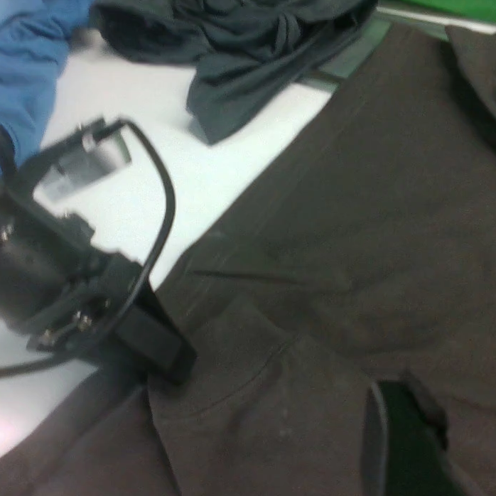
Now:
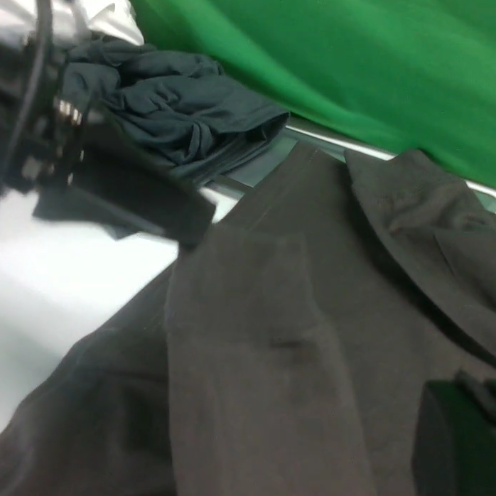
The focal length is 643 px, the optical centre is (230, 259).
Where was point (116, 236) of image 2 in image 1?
[209, 142]
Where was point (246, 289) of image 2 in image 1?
[350, 182]
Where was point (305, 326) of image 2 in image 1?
[418, 214]
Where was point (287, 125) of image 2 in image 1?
[378, 7]
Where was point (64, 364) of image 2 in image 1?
[176, 269]
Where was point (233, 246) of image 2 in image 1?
[332, 141]
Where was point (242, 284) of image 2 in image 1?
[346, 178]
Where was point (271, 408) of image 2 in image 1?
[389, 297]
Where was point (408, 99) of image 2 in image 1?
out of view
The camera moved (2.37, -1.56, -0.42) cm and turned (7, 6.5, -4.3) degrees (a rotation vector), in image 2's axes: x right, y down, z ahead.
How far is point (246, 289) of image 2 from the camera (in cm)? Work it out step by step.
In image 1: (350, 182)
Lens distortion: small
Without the rotation = (350, 182) rotated by (-7, -6.5, 4.3) degrees = (278, 268)
Disparity in x = 278 − 246 = 32 px
Pixels from centre = 278 − 230 = 48 px
Depth = (focal length × move right − pixels from centre × move ahead) / disparity = (643 × 2.37 − 48 × (-0.42)) / 32 = (1523.91 − (-20.16)) / 32 = 1544.07 / 32 = 48.3 cm
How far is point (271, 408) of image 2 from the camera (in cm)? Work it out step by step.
In image 1: (389, 297)
Lens distortion: small
Without the rotation = (389, 297) rotated by (-7, -6.5, 4.3) degrees = (309, 384)
Disparity in x = 309 − 271 = 38 px
Pixels from centre = 309 − 230 = 79 px
Depth = (focal length × move right − pixels from centre × move ahead) / disparity = (643 × 2.37 − 79 × (-0.42)) / 38 = (1523.91 − (-33.18)) / 38 = 1557.09 / 38 = 41.0 cm
